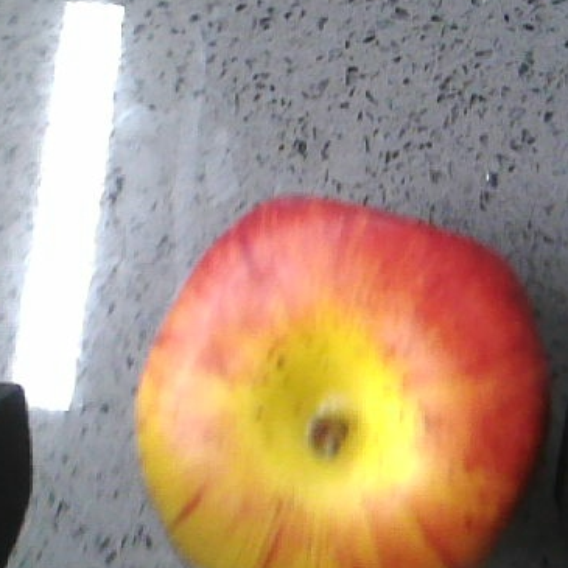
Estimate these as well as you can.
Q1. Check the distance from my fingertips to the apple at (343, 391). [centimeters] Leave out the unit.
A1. 1.2

